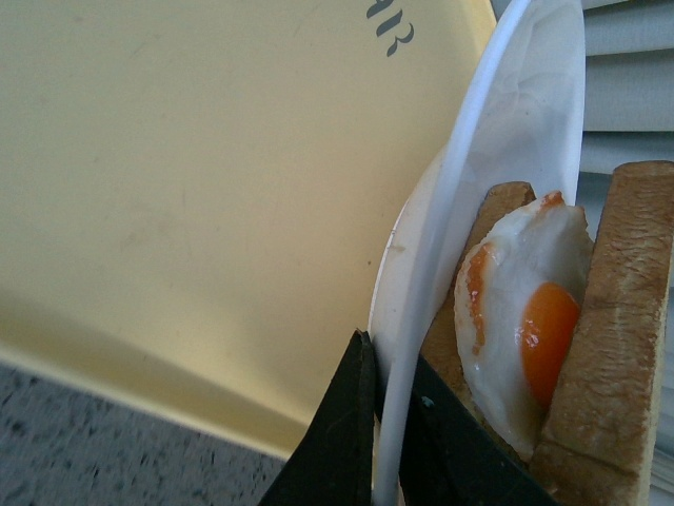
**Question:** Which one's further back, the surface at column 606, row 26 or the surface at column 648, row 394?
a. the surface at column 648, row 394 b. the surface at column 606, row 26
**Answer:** b

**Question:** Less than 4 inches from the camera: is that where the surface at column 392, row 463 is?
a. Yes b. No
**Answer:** a

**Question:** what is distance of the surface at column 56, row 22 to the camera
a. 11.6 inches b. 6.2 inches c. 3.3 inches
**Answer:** c

